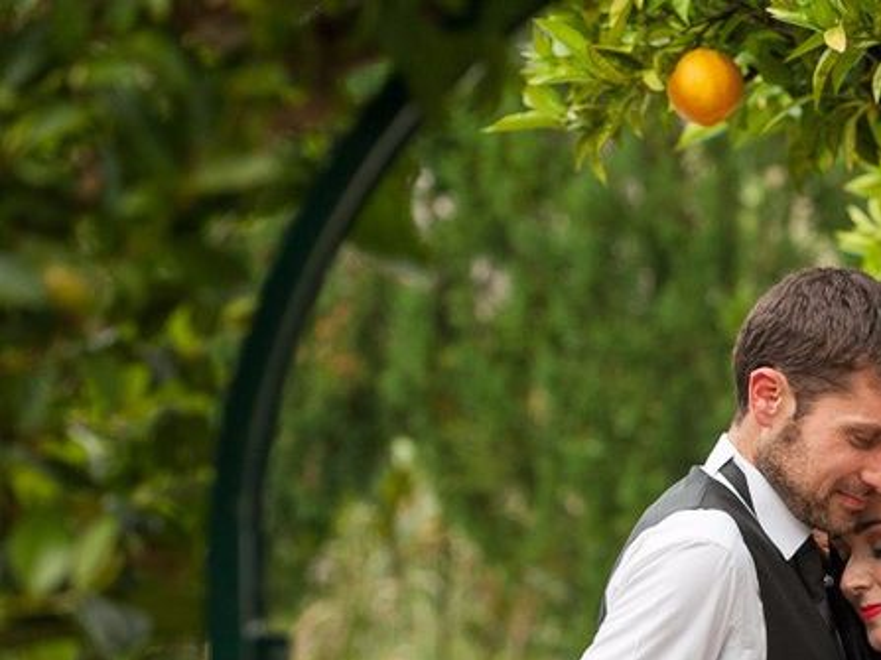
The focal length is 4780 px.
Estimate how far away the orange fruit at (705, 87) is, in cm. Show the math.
Opposite edges: (705, 47), (705, 128)
Actual size ≈ 10.0 cm
Apparent size = 128 - 47 = 81 px
Distance = focal length * actual size / apparent size = 4780 * 10.0 / 81 = 590.1 cm
